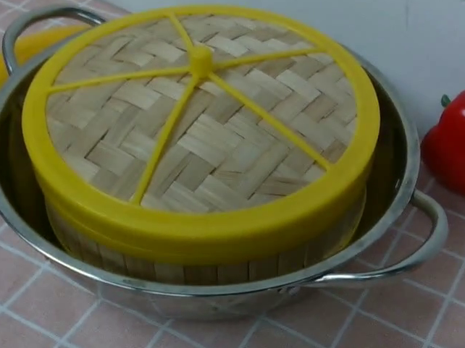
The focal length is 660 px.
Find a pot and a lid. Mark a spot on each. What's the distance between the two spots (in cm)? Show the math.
Pot: pixel (188, 302), depth ≈ 35.6 cm
Lid: pixel (201, 159), depth ≈ 37.7 cm
Offset across the image ≈ 8.1 cm
Depth offset = 37.7 - 35.6 = 2.1 cm
Distance = √(offset across the image² + depth offset²) = √(8.1² + 2.1²) = 8.4 cm
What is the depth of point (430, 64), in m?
0.501
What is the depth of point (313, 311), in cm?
42.8
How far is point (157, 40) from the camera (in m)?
0.438
